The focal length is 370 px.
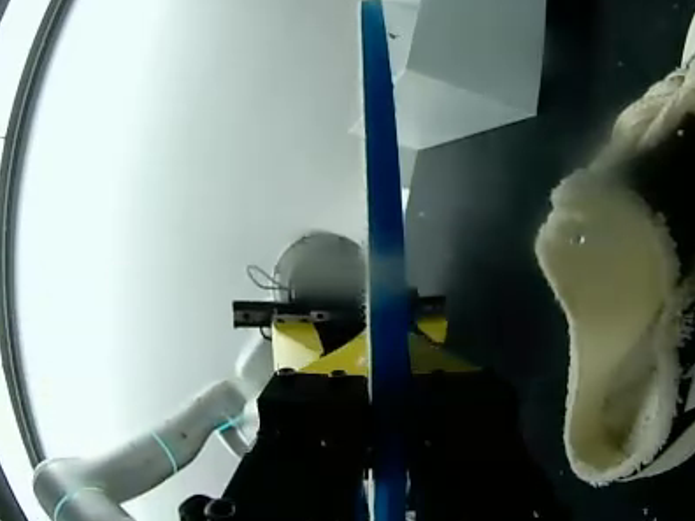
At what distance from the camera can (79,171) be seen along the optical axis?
1.401m

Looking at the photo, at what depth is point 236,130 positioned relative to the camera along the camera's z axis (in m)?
1.450

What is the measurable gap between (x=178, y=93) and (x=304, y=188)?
72.0 centimetres

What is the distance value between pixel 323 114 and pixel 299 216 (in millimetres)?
444

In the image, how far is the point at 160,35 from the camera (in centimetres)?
131.8

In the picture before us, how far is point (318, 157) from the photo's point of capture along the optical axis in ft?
4.954

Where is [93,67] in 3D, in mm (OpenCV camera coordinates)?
(-1277, -853, 1308)

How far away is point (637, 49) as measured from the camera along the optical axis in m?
0.172

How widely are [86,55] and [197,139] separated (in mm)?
824

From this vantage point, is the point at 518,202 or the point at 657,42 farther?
the point at 518,202

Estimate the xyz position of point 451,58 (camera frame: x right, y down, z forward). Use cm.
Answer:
(9.2, -18.0, 28.7)

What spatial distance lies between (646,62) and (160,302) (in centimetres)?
178.3

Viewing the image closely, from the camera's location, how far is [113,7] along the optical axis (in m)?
1.251

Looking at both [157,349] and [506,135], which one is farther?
[157,349]

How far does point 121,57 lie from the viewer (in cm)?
131.7

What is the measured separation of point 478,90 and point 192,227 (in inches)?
57.18

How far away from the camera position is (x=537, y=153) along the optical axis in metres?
0.303

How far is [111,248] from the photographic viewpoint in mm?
1486

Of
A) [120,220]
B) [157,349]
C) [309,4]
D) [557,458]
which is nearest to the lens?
[557,458]

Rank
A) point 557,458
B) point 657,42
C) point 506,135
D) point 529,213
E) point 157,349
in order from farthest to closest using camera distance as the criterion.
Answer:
point 157,349 > point 506,135 > point 529,213 > point 557,458 > point 657,42

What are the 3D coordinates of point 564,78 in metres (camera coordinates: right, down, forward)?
(0.196, -0.162, 0.264)

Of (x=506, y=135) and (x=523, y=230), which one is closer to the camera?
(x=523, y=230)

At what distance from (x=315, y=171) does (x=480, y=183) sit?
1178mm
